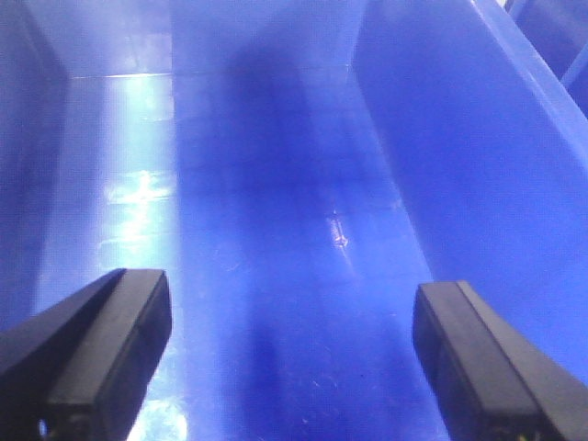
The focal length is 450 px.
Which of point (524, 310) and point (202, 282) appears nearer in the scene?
point (524, 310)

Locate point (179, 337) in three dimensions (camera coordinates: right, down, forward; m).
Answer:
(-0.067, 0.090, 0.298)

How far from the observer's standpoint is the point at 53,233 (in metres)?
0.333

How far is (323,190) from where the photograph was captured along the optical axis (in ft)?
1.250

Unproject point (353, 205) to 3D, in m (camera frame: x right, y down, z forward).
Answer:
(0.058, 0.004, 0.375)

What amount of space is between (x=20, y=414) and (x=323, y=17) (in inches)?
16.02

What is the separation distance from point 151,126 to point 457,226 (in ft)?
0.872

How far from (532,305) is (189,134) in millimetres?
291

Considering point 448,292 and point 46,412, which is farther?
point 448,292

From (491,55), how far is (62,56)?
0.336 meters

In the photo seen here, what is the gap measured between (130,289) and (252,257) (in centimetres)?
23.5

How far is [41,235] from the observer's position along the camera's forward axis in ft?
1.087

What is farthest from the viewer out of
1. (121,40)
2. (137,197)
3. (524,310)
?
(121,40)

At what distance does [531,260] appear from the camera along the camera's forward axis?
23.8 cm

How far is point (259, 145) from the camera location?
405 mm

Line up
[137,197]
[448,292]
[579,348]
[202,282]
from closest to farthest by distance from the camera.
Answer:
[448,292] < [579,348] < [202,282] < [137,197]

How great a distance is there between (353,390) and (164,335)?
207 mm

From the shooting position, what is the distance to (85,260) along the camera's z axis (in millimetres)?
324

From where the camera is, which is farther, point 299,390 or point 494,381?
point 299,390

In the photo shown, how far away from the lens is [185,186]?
37.0 centimetres

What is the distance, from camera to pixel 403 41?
0.353m

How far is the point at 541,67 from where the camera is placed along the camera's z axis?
0.784 ft

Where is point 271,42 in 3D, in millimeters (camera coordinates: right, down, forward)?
(-10, -147, 426)
